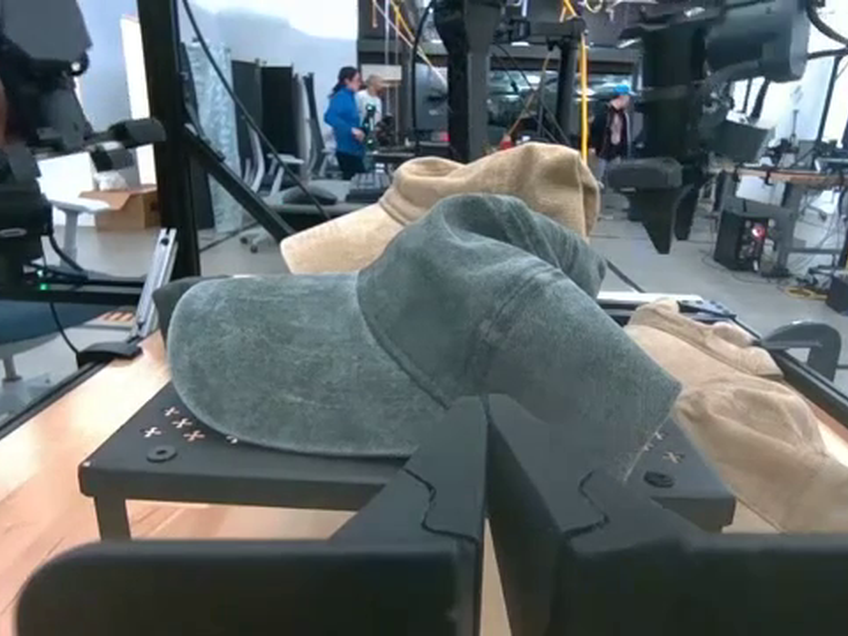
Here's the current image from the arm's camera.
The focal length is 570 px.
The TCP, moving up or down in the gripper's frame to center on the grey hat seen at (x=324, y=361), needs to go 3.3 cm down.
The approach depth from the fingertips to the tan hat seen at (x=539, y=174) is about 22.0 cm.
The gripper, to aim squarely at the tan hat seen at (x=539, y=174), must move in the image up.
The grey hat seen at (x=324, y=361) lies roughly 11.6 cm from the fingertips.
